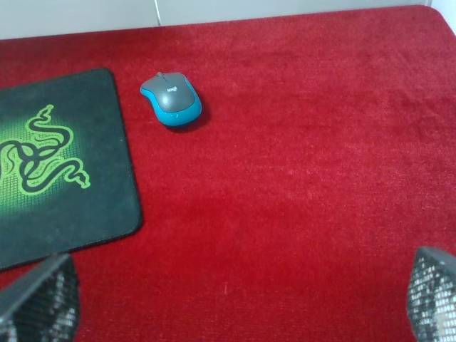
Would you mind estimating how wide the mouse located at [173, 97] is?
4.9 centimeters
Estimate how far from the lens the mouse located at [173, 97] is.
45.2 centimeters
